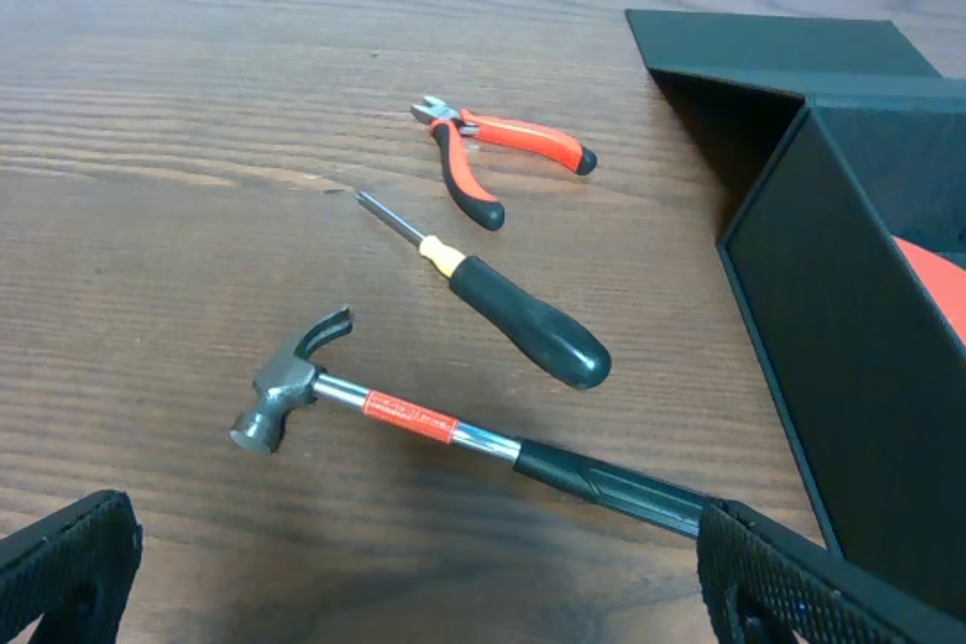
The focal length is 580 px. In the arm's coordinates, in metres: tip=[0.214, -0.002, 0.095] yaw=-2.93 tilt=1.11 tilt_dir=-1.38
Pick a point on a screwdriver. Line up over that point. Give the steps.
Screwdriver: pixel (544, 331)
Going straight down, the gripper lands at: (408, 638)
Gap right in the picture ≈ 0.052 m
Gap up in the picture ≈ 0.107 m
Picture right, in the arm's axes = (cos(yaw), sin(yaw)) = (cos(-2.93), sin(-2.93)) = (-0.978, -0.210)
Picture up, in the arm's axes = (-sin(yaw), cos(yaw)) = (0.210, -0.978)
Move = gap right × picture right + gap up × picture up = 0.052 × (-0.978, -0.210) + 0.107 × (0.210, -0.978) = (-0.028, -0.116) m
Goal = tip + move = (0.214, -0.002) + (-0.028, -0.116) = (0.186, -0.118) m
Length of the move = √((-0.028)² + (-0.116)²) = 0.119 m
Lined up before moving (within 0.02 m)? 0.119 ≥ 0.02, so no
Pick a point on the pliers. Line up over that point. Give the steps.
Pliers: pixel (457, 124)
Going straight down, the gripper lands at: (408, 638)
Gap right in the picture ≈ 0.022 m
Gap up in the picture ≈ 0.253 m
Picture right, in the arm's axes = (cos(yaw), sin(yaw)) = (cos(-2.93), sin(-2.93)) = (-0.978, -0.210)
Picture up, in the arm's axes = (-sin(yaw), cos(yaw)) = (0.210, -0.978)
Move = gap right × picture right + gap up × picture up = 0.022 × (-0.978, -0.210) + 0.253 × (0.210, -0.978) = (0.032, -0.252) m
Goal = tip + move = (0.214, -0.002) + (0.032, -0.252) = (0.246, -0.254) m
Length of the move = √(0.032² + (-0.252)²) = 0.254 m
Lined up before moving (within 0.02 m)? 0.254 ≥ 0.02, so no
